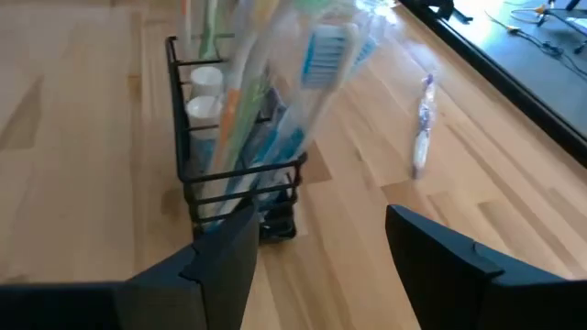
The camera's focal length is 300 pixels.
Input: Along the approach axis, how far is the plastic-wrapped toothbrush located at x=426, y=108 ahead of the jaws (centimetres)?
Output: About 29.4 centimetres
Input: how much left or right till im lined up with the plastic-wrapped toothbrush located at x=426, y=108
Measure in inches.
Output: Right 6.2 inches
